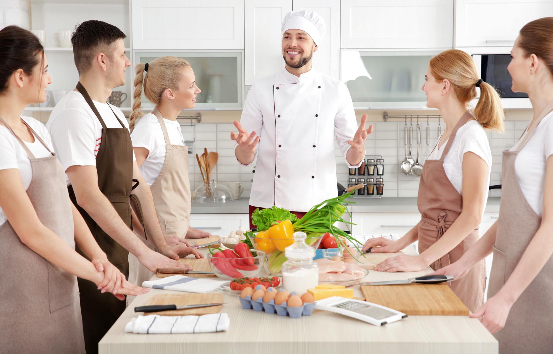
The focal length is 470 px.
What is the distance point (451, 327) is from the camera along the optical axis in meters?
1.03

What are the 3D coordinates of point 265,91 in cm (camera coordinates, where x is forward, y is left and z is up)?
(251, 6, 45)

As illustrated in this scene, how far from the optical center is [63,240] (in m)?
1.38

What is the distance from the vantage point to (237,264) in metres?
1.33

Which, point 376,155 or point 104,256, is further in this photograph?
point 376,155

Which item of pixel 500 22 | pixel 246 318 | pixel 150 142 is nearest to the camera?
pixel 246 318

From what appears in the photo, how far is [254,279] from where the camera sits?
1241 mm

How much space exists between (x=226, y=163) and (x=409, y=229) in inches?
61.0

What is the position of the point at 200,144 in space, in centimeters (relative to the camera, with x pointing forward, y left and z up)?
(393, 63, 27)

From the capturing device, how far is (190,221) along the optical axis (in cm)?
338

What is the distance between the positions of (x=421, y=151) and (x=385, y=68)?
0.83 metres

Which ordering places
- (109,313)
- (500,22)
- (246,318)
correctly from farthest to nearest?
(500,22)
(109,313)
(246,318)

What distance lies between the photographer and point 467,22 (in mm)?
3393

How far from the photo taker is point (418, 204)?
1.98 metres

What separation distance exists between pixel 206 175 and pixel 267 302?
2.69 metres

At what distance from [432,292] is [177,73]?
160cm

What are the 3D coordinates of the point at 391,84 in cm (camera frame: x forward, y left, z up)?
(354, -85, 69)

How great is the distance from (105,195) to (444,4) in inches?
110

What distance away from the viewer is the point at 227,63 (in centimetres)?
352

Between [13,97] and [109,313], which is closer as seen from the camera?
[13,97]

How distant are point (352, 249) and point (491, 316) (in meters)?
0.51

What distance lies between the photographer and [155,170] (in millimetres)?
2246
